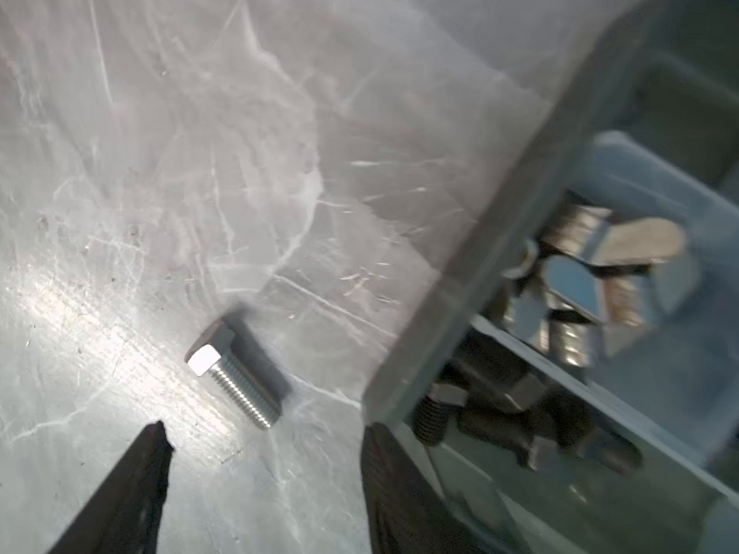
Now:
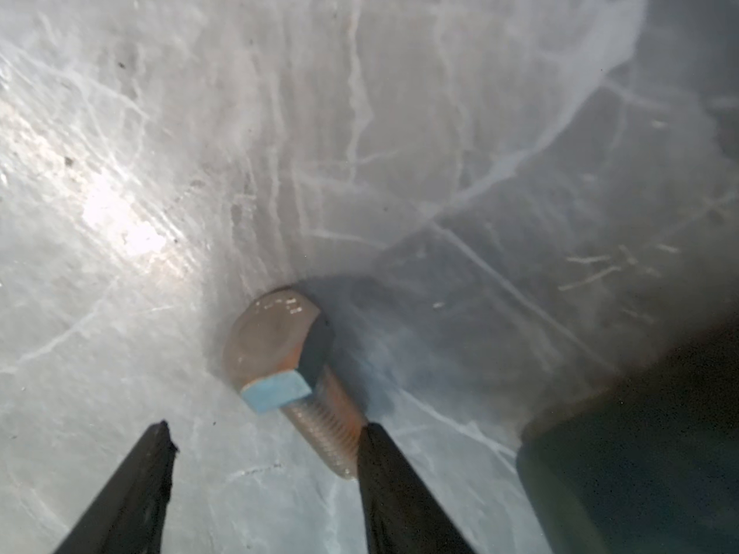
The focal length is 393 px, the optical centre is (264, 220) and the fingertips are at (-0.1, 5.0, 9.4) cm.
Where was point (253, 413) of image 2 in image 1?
[216, 410]
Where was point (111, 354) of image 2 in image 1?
[135, 386]
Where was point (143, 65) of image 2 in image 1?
[141, 232]
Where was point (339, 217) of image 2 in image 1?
[232, 280]
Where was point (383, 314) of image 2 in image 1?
[267, 328]
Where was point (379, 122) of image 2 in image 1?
[238, 235]
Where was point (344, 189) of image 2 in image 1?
[231, 267]
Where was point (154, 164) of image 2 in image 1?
[149, 272]
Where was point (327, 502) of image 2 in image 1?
[277, 479]
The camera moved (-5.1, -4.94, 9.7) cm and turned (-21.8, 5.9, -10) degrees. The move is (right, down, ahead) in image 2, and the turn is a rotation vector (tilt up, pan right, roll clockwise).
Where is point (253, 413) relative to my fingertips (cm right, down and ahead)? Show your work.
In image 1: (216, 410)
Lens distortion: small
With the camera's turn undone = (216, 410) rotated by (21.8, -5.9, 10) degrees = (163, 237)
Shift in y = 237 - 413 = -176 px
Pixels from centre = 237 - 220 = 17 px
Depth = (focal length × move down - pixels from centre × move ahead) / shift = (393 × (-4.94) - 17 × 9.7) / (-176) = (-1941.42 - 164.9) / (-176) = -2106.32 / (-176) = 12.0 cm
Right of the camera ≈ -0.4 cm
Down from the camera ≈ 5.5 cm
From the fingertips = (right, down, depth) - fingertips = (-0.4, 5.5, 12.0) - (-0.1, 5.0, 9.4) = (-0.3, 0.5, 2.6) cm
Would closing now pinch that exact spot? no
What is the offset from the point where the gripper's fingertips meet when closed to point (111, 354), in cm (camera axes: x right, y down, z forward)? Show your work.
In image 1: (135, 386)
Lens distortion: small
With the camera's turn undone = (135, 386) rotated by (21.8, -5.9, 10) degrees = (86, 204)
Shift in y = 204 - 354 = -150 px
Pixels from centre = 204 - 220 = -16 px
Depth = (focal length × move down - pixels from centre × move ahead) / shift = (393 × (-4.94) - (-16) × 9.7) / (-150) = (-1941.42 - (-155.2)) / (-150) = -1786.22 / (-150) = 11.9 cm
Right of the camera ≈ -4.6 cm
Down from the camera ≈ 3.8 cm
From the fingertips = (right, down, depth) - fingertips = (-4.6, 3.8, 11.9) - (-0.1, 5.0, 9.4) = (-4.5, -1.2, 2.5) cm
Would closing now pinch that exact spot? no
